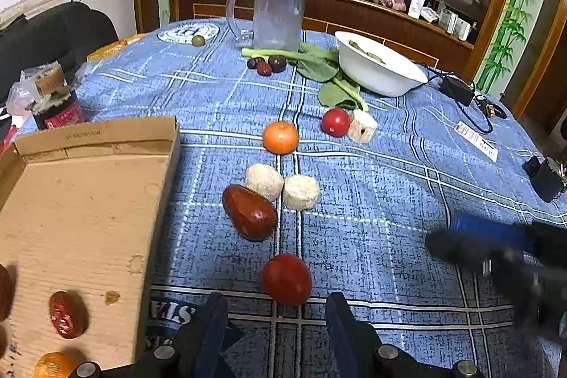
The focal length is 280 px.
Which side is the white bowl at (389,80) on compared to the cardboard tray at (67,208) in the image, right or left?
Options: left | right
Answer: right
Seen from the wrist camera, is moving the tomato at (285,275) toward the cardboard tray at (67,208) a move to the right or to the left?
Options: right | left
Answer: left
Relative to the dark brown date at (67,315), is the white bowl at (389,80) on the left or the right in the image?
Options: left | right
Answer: right
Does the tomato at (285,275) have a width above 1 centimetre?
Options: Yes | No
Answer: Yes
